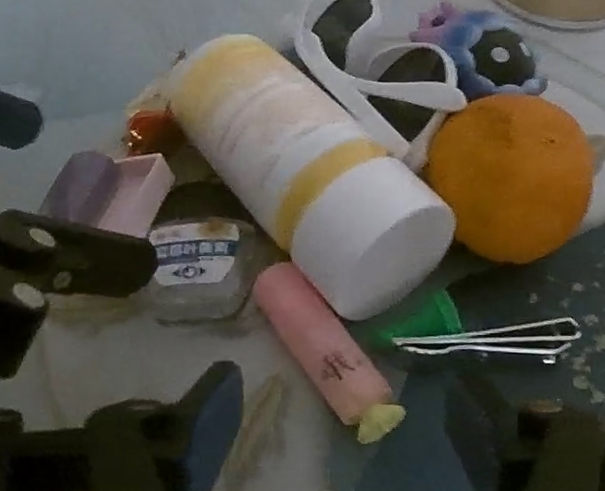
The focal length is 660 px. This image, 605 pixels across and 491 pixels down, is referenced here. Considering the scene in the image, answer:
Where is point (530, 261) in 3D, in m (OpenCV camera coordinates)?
(0.070, 0.005, 0.195)

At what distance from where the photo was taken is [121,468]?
0.257 feet

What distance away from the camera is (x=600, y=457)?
3.01 inches

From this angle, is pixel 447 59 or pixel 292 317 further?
pixel 447 59

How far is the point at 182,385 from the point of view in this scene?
19.1cm

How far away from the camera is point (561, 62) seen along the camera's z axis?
281mm

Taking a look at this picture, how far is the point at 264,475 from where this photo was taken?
0.174m

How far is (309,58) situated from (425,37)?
0.044 metres

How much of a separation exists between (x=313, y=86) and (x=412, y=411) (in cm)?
10.7

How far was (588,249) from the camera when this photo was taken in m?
0.215

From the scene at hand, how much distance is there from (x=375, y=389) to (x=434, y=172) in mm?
68

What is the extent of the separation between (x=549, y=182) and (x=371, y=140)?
5.4 centimetres

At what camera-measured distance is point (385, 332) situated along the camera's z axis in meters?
0.192

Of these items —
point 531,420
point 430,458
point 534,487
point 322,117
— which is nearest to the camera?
point 534,487

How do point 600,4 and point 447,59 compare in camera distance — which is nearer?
point 447,59

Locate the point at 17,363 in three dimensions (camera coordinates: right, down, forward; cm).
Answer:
(-5.8, 2.4, 12.3)

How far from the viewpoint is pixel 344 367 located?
0.176 meters

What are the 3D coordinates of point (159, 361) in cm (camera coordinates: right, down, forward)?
(-4.4, 3.5, 19.7)

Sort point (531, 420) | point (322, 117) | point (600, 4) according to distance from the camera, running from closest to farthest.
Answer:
point (531, 420) < point (322, 117) < point (600, 4)

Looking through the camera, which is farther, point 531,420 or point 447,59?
point 447,59

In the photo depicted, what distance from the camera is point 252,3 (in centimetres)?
31.8

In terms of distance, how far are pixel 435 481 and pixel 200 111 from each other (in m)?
0.136

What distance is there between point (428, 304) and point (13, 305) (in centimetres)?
11.7
